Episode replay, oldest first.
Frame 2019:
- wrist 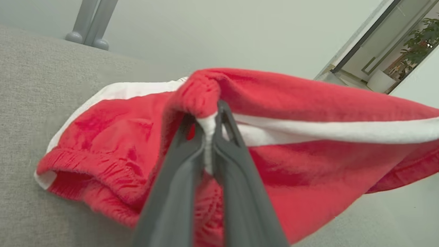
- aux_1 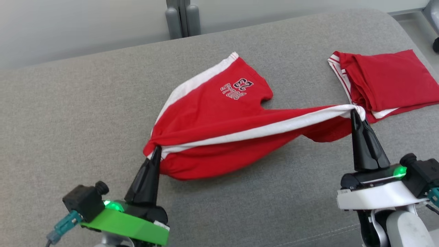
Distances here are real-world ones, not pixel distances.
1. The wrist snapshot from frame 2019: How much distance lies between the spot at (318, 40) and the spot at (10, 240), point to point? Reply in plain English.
Straight line: 113.0cm.
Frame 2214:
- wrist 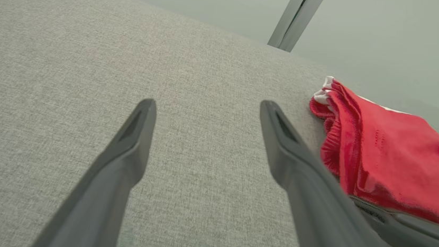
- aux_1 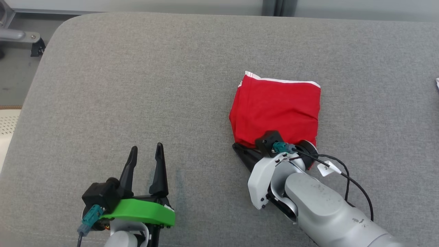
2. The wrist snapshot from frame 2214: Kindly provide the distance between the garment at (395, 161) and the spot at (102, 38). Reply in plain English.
I get 29.8cm.
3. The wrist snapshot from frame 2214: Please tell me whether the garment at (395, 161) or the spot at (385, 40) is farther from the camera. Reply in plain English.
the spot at (385, 40)
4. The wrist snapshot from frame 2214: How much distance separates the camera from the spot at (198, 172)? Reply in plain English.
Maybe 19.8cm.
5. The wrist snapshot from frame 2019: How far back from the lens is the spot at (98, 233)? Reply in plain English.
Approximately 19.7cm.
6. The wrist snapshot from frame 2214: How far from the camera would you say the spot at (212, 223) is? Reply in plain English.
17.9cm.
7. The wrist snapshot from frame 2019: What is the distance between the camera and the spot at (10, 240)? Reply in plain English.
The spot at (10, 240) sits about 16.1cm away.
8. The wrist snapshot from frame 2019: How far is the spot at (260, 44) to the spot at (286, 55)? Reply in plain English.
15.4cm
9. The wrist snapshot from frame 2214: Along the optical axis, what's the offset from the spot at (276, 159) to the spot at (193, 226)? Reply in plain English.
The spot at (193, 226) is farther by 8.7cm.
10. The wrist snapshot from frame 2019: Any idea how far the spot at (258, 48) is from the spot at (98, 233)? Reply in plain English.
My estimate is 85.9cm.
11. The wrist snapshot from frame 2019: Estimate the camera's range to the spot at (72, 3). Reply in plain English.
Maybe 55.6cm.
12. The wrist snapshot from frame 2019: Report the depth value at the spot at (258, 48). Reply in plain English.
Roughly 94.1cm.
